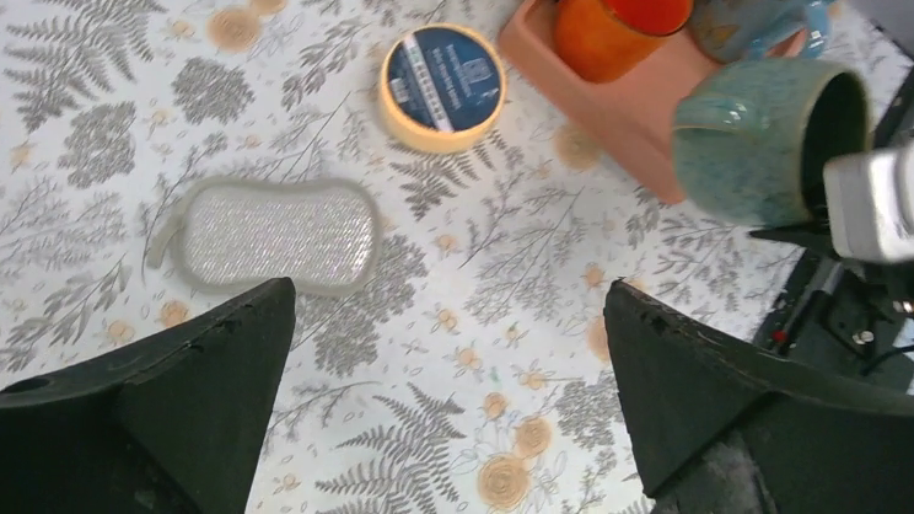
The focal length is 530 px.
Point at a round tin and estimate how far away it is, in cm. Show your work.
Position in the image: (442, 86)
Opposite edges: (442, 23), (442, 153)
Size in the image = 153 − 23 = 130 px
Physical size ≈ 10.8 cm
Depth = focal length × physical size / size in the image = 530 × 10.8 / 130 = 44.0 cm
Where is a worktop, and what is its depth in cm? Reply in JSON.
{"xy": [78, 71], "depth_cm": 40.9}
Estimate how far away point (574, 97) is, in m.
0.466
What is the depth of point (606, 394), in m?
0.439
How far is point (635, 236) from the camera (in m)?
0.475
